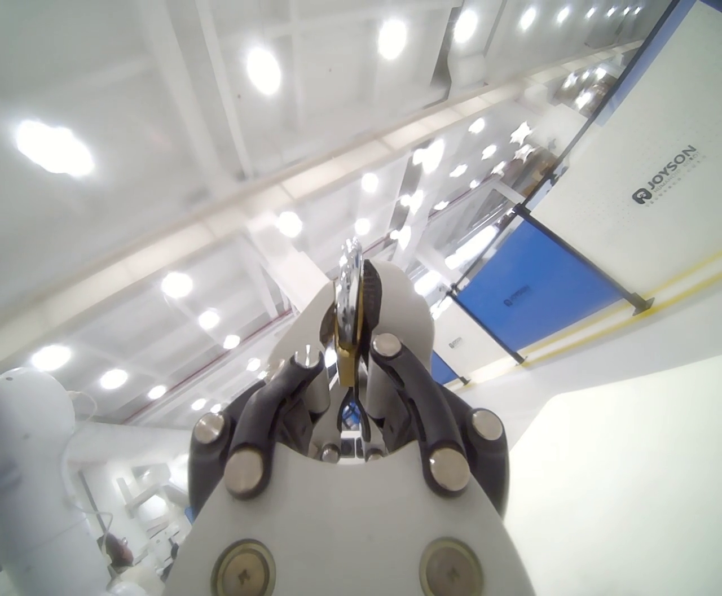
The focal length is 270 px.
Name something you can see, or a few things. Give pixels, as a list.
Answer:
- brass padlock (345,345)

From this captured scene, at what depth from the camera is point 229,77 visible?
2473mm

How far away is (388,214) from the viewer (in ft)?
18.06

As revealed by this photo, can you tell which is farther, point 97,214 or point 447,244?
point 447,244

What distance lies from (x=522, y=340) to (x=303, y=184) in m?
3.13

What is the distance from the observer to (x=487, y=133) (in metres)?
5.02

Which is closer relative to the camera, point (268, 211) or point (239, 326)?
point (268, 211)

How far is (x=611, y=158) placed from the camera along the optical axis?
1.51m

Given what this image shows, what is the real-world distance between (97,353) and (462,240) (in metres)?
7.17

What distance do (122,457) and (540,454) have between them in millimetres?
6137

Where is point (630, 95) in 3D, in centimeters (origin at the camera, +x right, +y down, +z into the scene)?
(142.7, -100.5, 127.8)

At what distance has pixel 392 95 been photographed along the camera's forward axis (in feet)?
12.17

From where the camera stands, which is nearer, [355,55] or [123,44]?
[123,44]

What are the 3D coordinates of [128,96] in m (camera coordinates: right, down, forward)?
(-1.956, -1.613, 2.132)

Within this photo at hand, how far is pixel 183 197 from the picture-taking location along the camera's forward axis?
10.064 feet

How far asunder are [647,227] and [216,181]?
12.894 ft

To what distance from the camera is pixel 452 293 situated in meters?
3.23

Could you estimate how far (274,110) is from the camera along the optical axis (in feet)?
9.69
